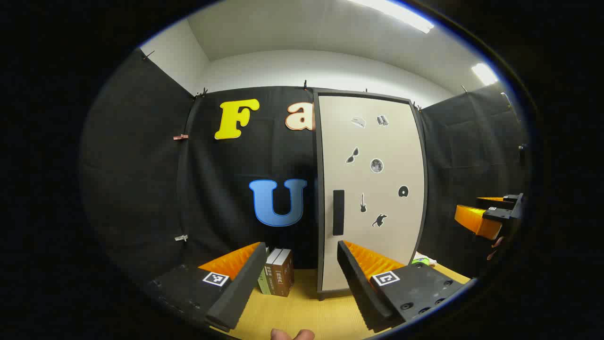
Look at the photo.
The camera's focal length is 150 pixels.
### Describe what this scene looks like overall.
A fisheye view shows a small area surrounded by black cloth, with a light wooden surface at the bottom and a pale, dark-framed cabinet or door standing on it. Large colourful letters hang on the cloth behind it, and some books stand to its left. Black and orange gripper fingers reach in from the lower part of the view.

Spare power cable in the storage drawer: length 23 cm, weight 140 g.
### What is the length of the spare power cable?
The spare power cable is 23 cm long.

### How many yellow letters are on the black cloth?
Just one

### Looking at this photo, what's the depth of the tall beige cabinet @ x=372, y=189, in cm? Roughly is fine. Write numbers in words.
Forty-one centimetres.

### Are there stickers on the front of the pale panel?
Yes, several dark stickers are on the front of the pale panel.

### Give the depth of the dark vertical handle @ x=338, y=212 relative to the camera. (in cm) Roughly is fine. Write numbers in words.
Thirty-nine centimetres.

